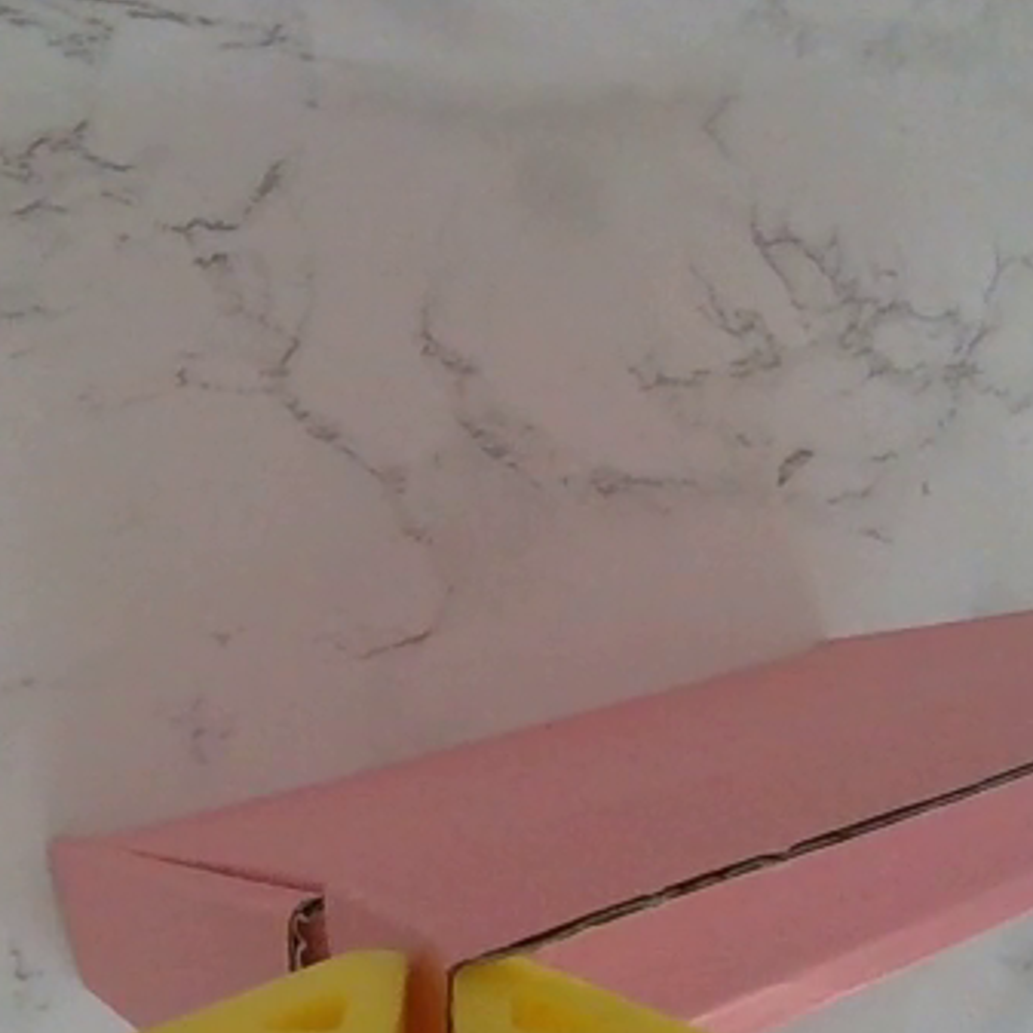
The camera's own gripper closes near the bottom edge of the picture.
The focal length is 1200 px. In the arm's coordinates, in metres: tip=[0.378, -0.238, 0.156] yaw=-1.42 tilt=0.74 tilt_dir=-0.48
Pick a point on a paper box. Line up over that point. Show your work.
Paper box: pixel (826, 878)
Going straight down, the gripper lands at: (83, 849)
Gap right in the image: about 0.058 m
Gap up in the image: about 0.006 m (as if seen from straight overhead; perspective puts the point's pixel below the landing spot)
Image right, in the arm's axes = (cos(yaw), sin(yaw)) = (cos(-1.42), sin(-1.42)) = (0.150, -0.989)
Image up, in the arm's axes = (-sin(yaw), cos(yaw)) = (0.989, 0.150)
Move = gap right * image right + gap up * image up = 0.058 * (0.150, -0.989) + 0.006 * (0.989, 0.150) = (0.015, -0.056) m
New position = tip + move = (0.378, -0.238) + (0.015, -0.056) = (0.393, -0.294) m
Distance to move = sqrt(0.015^2 + (-0.056)^2) = 0.058 m
Already lined up (within 0.02 m)? 0.058 >= 0.02, so no
